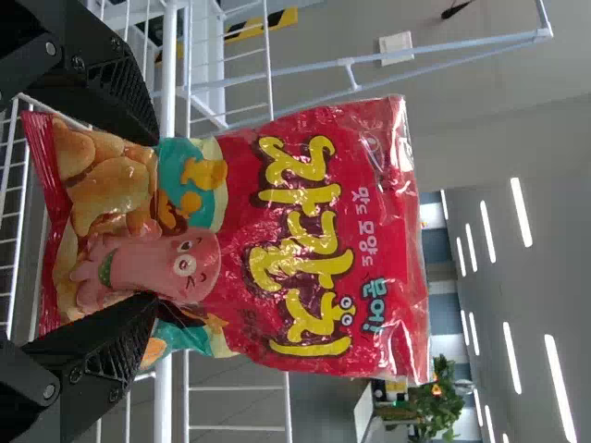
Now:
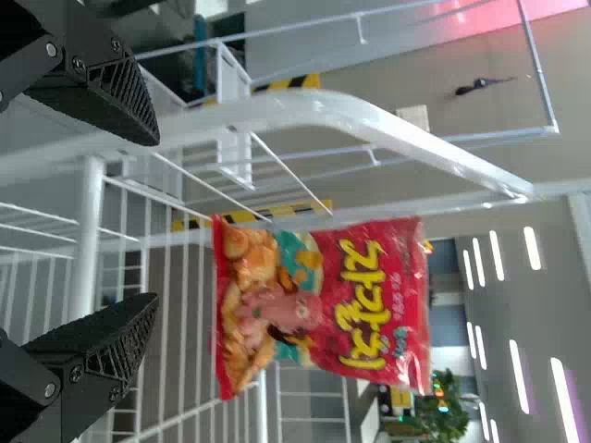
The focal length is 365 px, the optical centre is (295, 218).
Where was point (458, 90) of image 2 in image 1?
[444, 12]
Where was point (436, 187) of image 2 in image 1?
[421, 115]
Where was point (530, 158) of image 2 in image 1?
[522, 78]
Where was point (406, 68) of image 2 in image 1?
out of view
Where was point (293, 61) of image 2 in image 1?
out of view
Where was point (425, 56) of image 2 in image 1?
out of view
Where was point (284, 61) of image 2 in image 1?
out of view
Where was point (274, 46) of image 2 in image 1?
out of view
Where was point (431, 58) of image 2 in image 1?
out of view
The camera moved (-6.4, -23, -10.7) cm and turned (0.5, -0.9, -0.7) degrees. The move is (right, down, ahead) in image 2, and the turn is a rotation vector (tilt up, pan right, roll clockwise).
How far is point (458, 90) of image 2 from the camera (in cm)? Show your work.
In image 1: (444, 12)
Lens distortion: small
Corrected for the turn = (444, 12) rotated by (-0.5, 0.9, 0.7) degrees = (452, 17)
Shift in y = 17 − 90 = -73 px
Pixels from centre = 17 − 218 = -201 px
Depth = (focal length × move down − pixels from centre × move ahead) / shift = (365 × (-23) − (-201) × (-10.7)) / (-73) = (-8395 − 2150.7) / (-73) = -10545.7 / (-73) = 144.5 cm
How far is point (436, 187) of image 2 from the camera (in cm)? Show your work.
In image 1: (421, 115)
Lens distortion: small
Corrected for the turn = (421, 115) rotated by (-0.5, 0.9, 0.7) degrees = (428, 119)
Shift in y = 119 − 187 = -68 px
Pixels from centre = 119 − 218 = -99 px
Depth = (focal length × move down − pixels from centre × move ahead) / shift = (365 × (-23) − (-99) × (-10.7)) / (-68) = (-8395 − 1059.3) / (-68) = -9454.3 / (-68) = 139.0 cm
